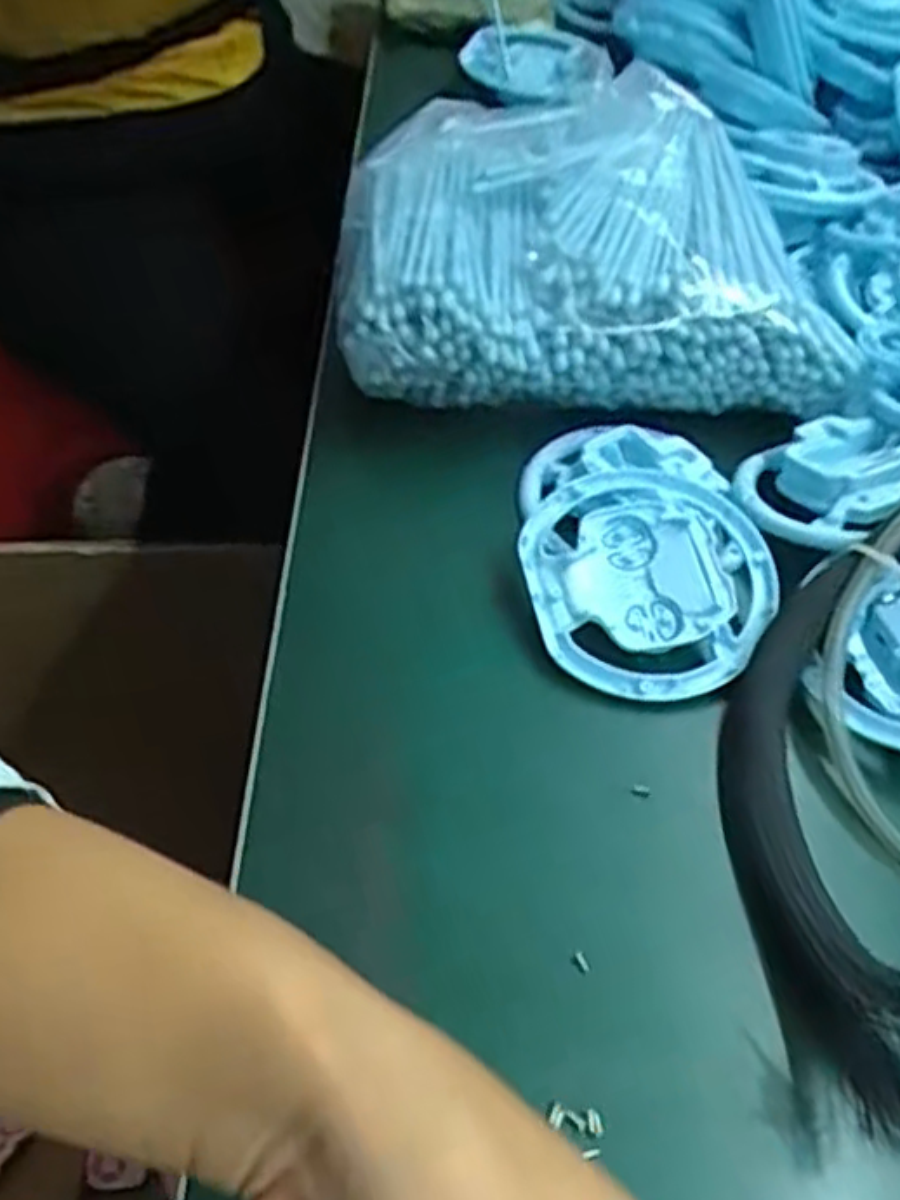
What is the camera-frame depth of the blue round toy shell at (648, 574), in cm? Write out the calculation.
Opposite edges: (522, 578), (778, 578)
Physical size across the view ≈ 10.6 cm
Size in pixels = 778 - 522 = 256 px
Focal length ≈ 1010 px
Distance = focal length × physical size / size in pixels = 1010 × 10.6 / 256 = 41.8 cm
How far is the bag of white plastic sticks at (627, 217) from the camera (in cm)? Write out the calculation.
Opposite edges: (337, 345), (854, 345)
Physical size across the view ≈ 27.3 cm
Size in pixels = 854 - 337 = 517 px
Distance = focal length × physical size / size in pixels = 1010 × 27.3 / 517 = 53.3 cm
